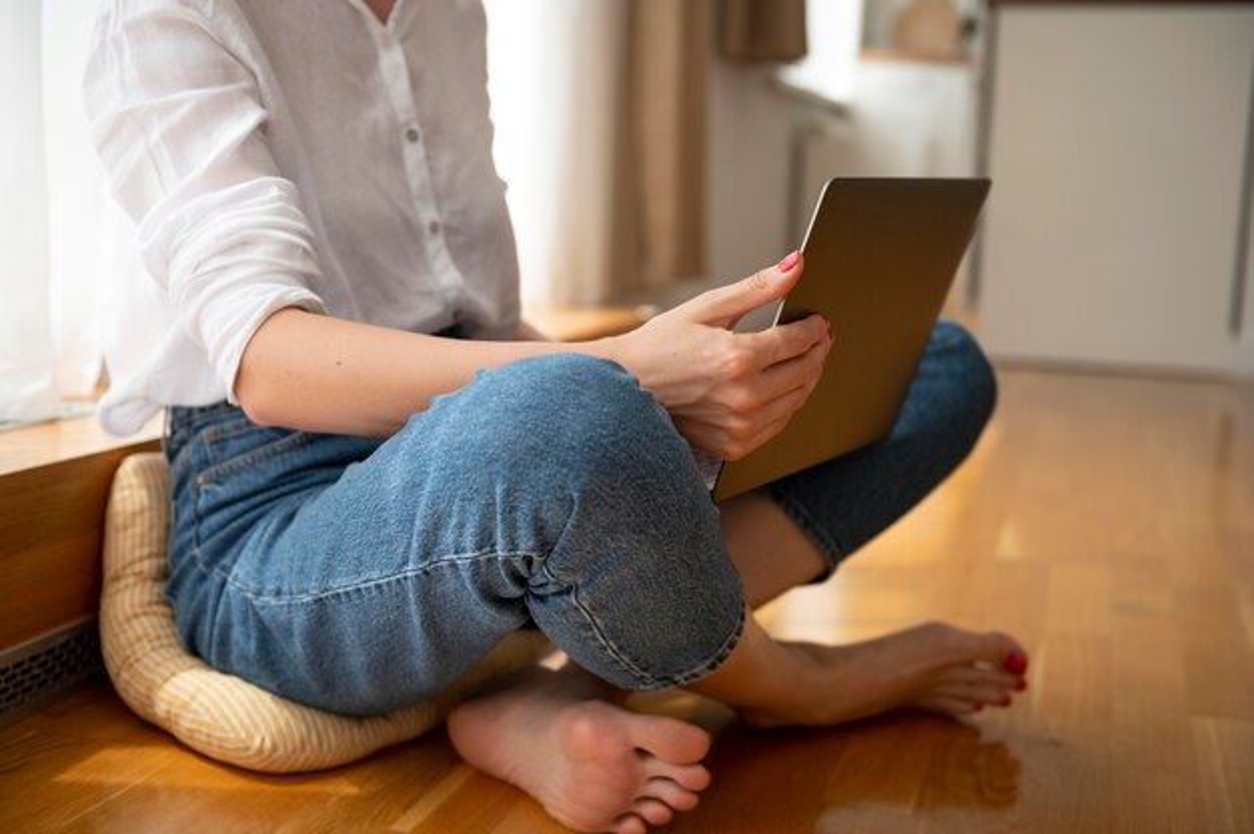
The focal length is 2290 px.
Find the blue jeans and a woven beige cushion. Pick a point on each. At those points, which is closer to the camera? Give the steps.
Blue jeans: at (503, 530), depth ≈ 153.4 cm
Woven beige cushion: at (221, 694), depth ≈ 177.5 cm
Comparison: 153.4 < 177.5
Closer to the camera: blue jeans
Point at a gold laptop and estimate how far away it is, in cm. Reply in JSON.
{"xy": [866, 311], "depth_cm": 177.4}
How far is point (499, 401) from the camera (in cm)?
154.4
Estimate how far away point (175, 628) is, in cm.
187.7
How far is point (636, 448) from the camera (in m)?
1.531
